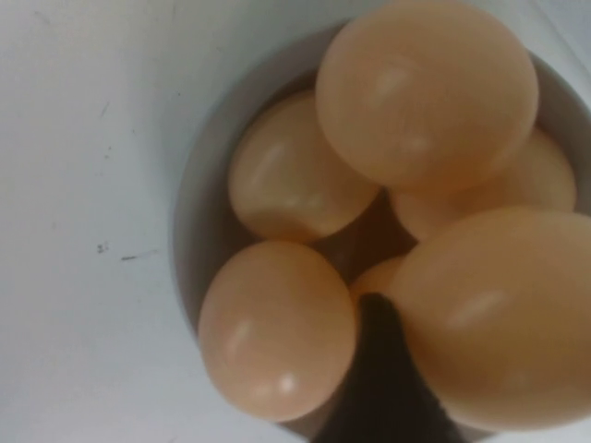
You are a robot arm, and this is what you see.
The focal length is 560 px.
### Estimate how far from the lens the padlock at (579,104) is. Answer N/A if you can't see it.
N/A

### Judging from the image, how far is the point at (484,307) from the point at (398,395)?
~0.036 metres

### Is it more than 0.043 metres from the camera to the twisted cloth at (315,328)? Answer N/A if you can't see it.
N/A

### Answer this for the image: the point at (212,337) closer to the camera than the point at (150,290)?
yes

